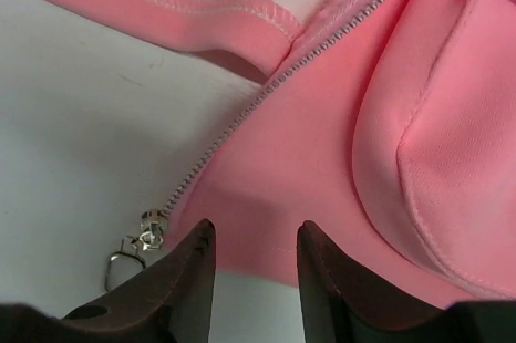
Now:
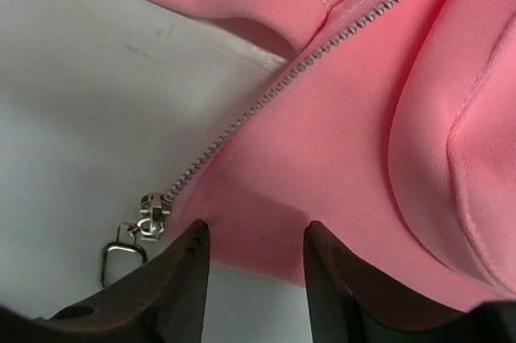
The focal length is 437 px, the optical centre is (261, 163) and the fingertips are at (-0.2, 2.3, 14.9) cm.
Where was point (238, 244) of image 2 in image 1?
[232, 247]
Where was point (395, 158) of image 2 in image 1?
[358, 164]
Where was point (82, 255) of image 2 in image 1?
[88, 263]
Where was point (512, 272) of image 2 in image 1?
[459, 260]
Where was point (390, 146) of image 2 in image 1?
[353, 154]
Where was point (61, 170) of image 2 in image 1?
[70, 189]
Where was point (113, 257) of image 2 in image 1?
[116, 265]
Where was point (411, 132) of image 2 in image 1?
[369, 140]
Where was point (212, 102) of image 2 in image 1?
[198, 123]
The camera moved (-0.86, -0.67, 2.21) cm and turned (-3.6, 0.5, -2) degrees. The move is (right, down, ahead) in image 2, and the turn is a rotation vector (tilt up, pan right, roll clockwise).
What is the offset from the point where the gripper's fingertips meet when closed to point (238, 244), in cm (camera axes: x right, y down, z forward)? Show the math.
Match in image 1: (232, 247)
Lens distortion: small
With the camera's turn undone = (232, 247) rotated by (3.6, -0.5, 2) degrees = (226, 218)
Disparity in y = 218 − 244 = -26 px
Pixels from centre = 218 − 163 = 55 px
Depth = (focal length × move down − pixels from centre × move ahead) ÷ disparity = (437 × (-0.67) − 55 × 2.21) ÷ (-26) = (-292.79 − 121.55) ÷ (-26) = -414.34 ÷ (-26) = 15.9 cm
Right of the camera = (x − centre x) × depth ÷ focal length = (238 − 261) × 15.9 ÷ 437 = -0.8 cm
Down from the camera = (y − centre y) × depth ÷ focal length = (244 − 163) × 15.9 ÷ 437 = 2.9 cm
Offset = (right, down, depth) − fingertips = (-0.8, 2.9, 15.9) − (-0.2, 2.3, 14.9) = (-0.6, 0.6, 1.0) cm
Between the fingers? maybe
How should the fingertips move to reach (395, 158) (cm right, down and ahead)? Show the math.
Match in image 1: (358, 164)
Lens distortion: small
With the camera's turn undone = (358, 164) rotated by (3.6, -0.5, 2) degrees = (355, 140)
Disparity in x = 355 − 395 = -40 px
Pixels from centre = 355 − 261 = 94 px
Depth = (focal length × move right − pixels from centre × move ahead) ÷ disparity = (437 × (-0.86) − 94 × 2.21) ÷ (-40) = (-375.82 − 207.74) ÷ (-40) = -583.56 ÷ (-40) = 14.6 cm
Right of the camera = (x − centre x) × depth ÷ focal length = (395 − 261) × 14.6 ÷ 437 = 4.5 cm
Down from the camera = (y − centre y) × depth ÷ focal length = (158 − 163) × 14.6 ÷ 437 = -0.2 cm
Offset = (right, down, depth) − fingertips = (4.5, -0.2, 14.6) − (-0.2, 2.3, 14.9) = (4.7, -2.5, -0.3) cm
Between the fingers? no
